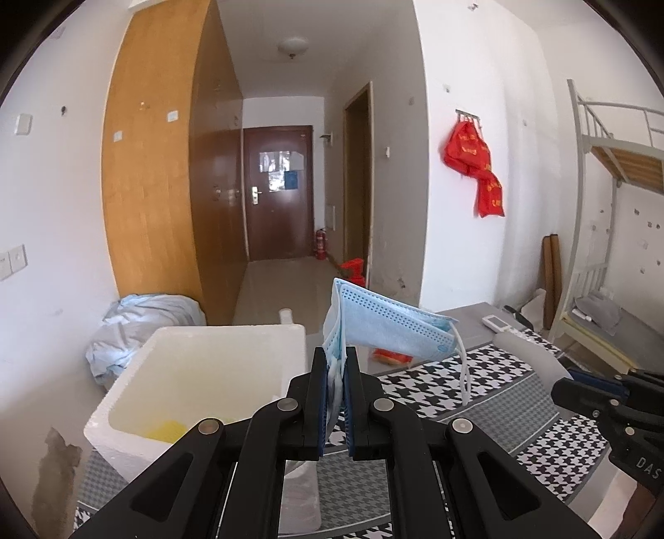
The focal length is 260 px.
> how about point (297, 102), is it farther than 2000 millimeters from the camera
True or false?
true
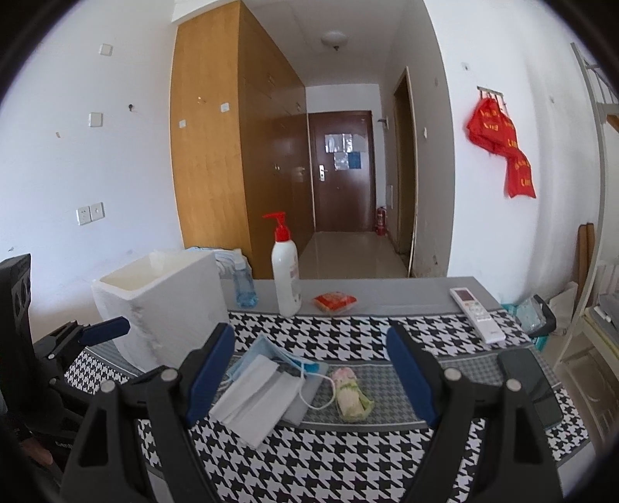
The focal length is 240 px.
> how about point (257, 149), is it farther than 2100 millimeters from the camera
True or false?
false
